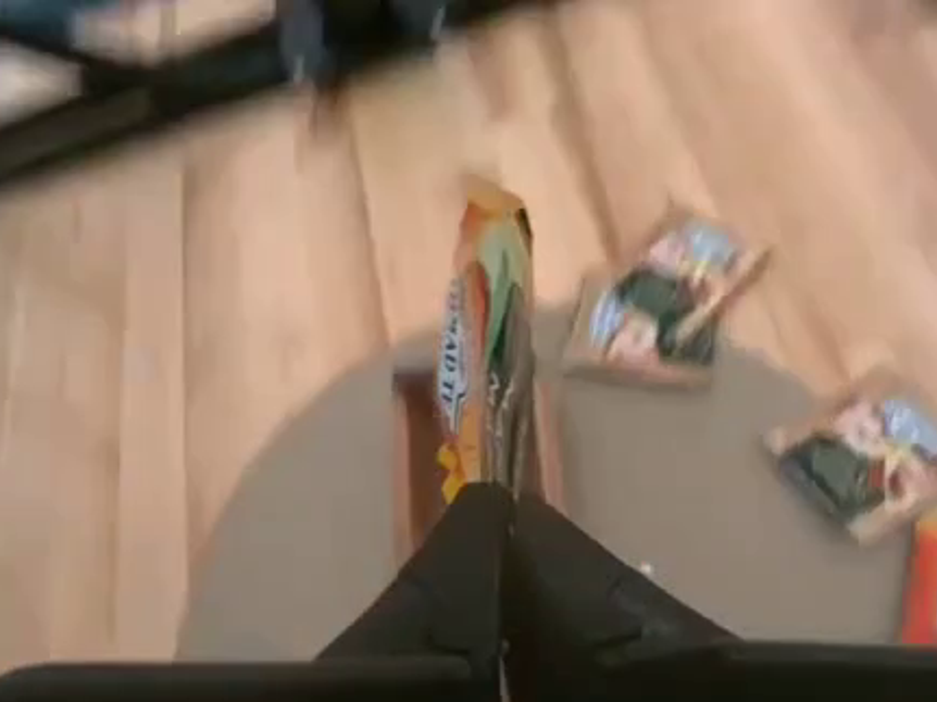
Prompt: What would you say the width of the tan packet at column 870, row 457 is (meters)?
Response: Around 0.070m, I'd say.

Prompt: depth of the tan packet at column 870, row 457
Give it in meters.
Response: The depth is 0.326m.

